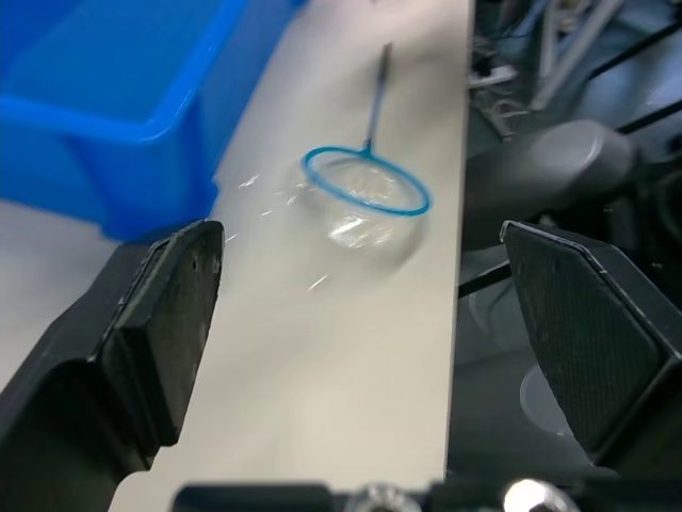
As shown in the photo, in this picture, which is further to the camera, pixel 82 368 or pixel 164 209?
pixel 164 209

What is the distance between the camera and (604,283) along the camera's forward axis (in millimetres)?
66

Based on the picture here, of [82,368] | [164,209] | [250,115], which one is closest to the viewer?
[82,368]

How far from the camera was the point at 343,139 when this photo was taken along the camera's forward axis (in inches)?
11.28

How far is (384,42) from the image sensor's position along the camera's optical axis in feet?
1.188

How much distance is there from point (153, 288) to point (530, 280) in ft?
0.239

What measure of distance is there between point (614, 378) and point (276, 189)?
8.50 inches

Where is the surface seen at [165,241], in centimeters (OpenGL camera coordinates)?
(-3.0, 0.3, -7.3)

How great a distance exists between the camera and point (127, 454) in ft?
0.211

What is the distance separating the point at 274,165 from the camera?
265 mm

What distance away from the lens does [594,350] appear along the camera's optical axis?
6.7 centimetres

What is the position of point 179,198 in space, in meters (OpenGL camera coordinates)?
(-0.075, 0.027, -0.196)

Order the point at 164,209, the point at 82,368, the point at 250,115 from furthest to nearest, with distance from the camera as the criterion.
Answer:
the point at 250,115 > the point at 164,209 > the point at 82,368

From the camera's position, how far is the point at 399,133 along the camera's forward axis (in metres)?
0.295

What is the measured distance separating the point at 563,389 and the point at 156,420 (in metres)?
0.071

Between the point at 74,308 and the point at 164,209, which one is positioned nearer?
the point at 74,308

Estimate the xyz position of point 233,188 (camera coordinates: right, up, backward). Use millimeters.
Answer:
(-63, 41, -251)

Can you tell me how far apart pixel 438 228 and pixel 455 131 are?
93 millimetres

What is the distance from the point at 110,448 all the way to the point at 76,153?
14.7 centimetres

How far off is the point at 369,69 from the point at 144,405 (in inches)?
12.90

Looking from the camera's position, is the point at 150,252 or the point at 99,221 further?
the point at 99,221

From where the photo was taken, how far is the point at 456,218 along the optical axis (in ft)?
0.855

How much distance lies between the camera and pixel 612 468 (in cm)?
6.6
